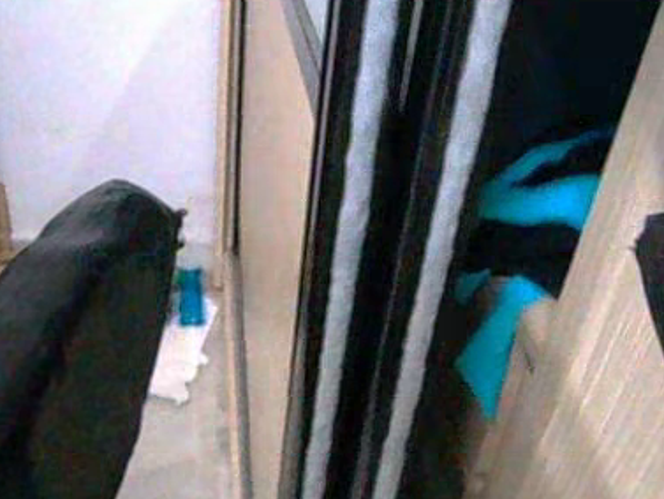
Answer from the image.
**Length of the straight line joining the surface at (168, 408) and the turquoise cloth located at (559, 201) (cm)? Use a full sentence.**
The segment joining the surface at (168, 408) and the turquoise cloth located at (559, 201) has a length of 75.6 centimetres.

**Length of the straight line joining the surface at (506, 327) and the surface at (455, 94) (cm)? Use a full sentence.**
The segment joining the surface at (506, 327) and the surface at (455, 94) has a length of 23.2 centimetres.

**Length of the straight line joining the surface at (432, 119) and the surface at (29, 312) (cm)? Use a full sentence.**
The segment joining the surface at (432, 119) and the surface at (29, 312) has a length of 21.3 centimetres.

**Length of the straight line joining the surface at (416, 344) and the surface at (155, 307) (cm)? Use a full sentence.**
The segment joining the surface at (416, 344) and the surface at (155, 307) has a length of 23.7 centimetres.

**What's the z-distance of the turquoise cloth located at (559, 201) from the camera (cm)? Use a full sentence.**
The depth of the turquoise cloth located at (559, 201) is 47.1 centimetres.

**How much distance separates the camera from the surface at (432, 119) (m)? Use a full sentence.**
In camera coordinates, the surface at (432, 119) has a depth of 0.262 metres.

